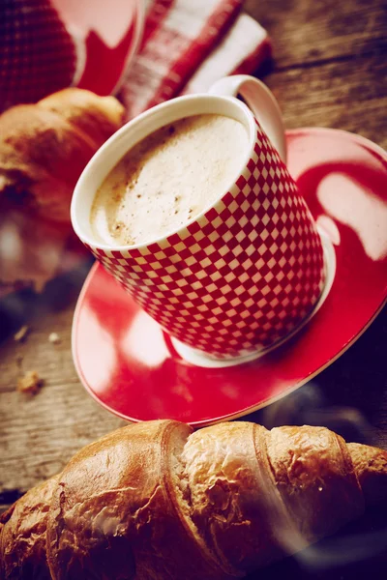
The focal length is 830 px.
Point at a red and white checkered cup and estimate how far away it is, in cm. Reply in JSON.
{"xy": [225, 244], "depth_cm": 28.5}
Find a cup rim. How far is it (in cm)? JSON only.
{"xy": [133, 128], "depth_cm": 32.9}
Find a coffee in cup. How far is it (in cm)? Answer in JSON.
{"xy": [167, 180], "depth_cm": 31.9}
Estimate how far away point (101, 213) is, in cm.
32.7
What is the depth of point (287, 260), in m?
0.30
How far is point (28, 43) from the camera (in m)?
0.42
